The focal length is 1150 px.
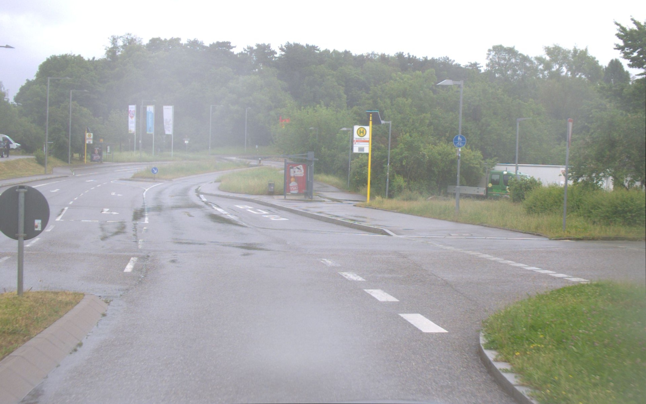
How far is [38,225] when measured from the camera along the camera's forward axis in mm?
12643

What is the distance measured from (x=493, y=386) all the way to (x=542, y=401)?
108 cm

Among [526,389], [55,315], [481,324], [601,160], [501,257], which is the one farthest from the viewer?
[601,160]

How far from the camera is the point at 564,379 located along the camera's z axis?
25.6 feet

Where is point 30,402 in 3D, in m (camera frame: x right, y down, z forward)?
(-1.98, 1.39, 7.88)

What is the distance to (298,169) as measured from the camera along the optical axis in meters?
68.9

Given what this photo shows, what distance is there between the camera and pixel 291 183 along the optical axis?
7307 cm

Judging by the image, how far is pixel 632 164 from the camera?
32492mm

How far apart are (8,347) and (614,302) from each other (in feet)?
22.0

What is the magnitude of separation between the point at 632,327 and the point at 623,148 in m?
24.2

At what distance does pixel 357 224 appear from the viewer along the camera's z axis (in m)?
36.0

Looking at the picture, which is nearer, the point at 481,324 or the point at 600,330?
the point at 600,330

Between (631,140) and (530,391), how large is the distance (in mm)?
27046

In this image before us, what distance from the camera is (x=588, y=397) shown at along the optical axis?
718 cm

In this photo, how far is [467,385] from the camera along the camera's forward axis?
8534mm

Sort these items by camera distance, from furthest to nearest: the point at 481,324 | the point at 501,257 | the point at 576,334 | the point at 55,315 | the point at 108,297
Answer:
1. the point at 501,257
2. the point at 108,297
3. the point at 481,324
4. the point at 55,315
5. the point at 576,334

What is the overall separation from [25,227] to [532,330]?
577 centimetres

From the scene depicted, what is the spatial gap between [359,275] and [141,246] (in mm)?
7954

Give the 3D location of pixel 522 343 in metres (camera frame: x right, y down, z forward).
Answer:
(1.67, 1.19, 9.52)

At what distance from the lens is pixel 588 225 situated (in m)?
29.6

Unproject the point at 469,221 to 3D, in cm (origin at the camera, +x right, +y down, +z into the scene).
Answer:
(467, 72, 3616)

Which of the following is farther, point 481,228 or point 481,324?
point 481,228

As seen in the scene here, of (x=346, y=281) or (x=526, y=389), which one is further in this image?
(x=346, y=281)
